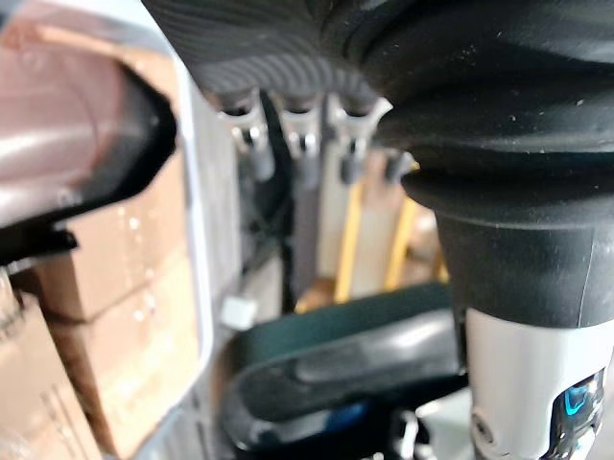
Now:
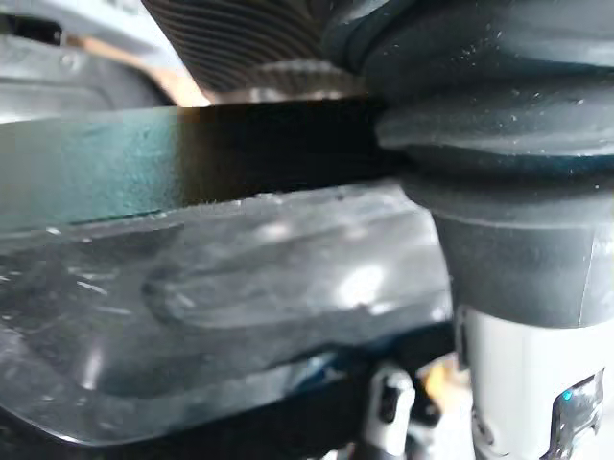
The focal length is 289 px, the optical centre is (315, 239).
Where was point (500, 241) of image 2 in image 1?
on the gripper
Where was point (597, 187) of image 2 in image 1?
on the gripper
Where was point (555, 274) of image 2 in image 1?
on the gripper
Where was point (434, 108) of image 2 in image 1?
on the gripper
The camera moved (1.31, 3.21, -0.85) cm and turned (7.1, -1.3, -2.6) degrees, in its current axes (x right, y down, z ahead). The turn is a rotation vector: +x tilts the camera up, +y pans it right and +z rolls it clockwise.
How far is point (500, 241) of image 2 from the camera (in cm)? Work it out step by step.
In image 1: it moves with the camera, so can't triangulate
Depth ≈ 6.5 cm
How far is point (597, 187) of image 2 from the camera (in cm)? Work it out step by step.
In image 1: it moves with the camera, so can't triangulate
Depth ≈ 5.8 cm
